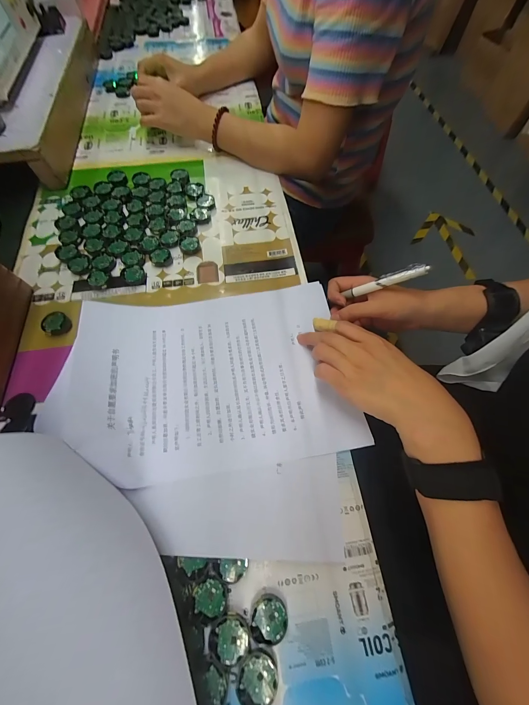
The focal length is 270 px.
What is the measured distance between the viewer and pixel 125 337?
0.320 metres

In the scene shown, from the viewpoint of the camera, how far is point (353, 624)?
222mm

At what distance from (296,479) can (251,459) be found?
4.8 centimetres

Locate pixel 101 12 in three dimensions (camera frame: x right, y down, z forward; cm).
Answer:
(-43.1, -90.0, 72.1)

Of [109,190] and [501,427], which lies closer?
[501,427]

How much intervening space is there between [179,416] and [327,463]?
0.160 meters

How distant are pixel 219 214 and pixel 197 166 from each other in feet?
0.428

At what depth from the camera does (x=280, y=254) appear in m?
0.393

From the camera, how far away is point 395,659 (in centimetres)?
21.3

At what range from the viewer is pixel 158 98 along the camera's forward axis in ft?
1.450

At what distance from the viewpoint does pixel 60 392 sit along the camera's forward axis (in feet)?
0.855

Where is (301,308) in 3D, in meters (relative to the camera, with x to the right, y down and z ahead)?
(0.048, -0.057, 0.353)

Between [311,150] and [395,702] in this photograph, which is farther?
[311,150]

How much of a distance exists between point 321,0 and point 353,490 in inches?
23.01

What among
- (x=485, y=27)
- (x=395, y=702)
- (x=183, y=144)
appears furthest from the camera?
(x=485, y=27)

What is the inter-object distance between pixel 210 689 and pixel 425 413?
262mm

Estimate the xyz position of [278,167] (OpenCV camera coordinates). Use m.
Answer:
(0.023, -0.309, 0.455)

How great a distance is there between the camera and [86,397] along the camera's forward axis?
0.878 feet

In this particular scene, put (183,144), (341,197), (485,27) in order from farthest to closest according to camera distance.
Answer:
(485,27), (341,197), (183,144)

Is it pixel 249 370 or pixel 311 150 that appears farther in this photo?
pixel 311 150

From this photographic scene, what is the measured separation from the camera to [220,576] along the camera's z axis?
227 millimetres

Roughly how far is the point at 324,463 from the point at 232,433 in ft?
0.321

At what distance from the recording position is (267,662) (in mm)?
208
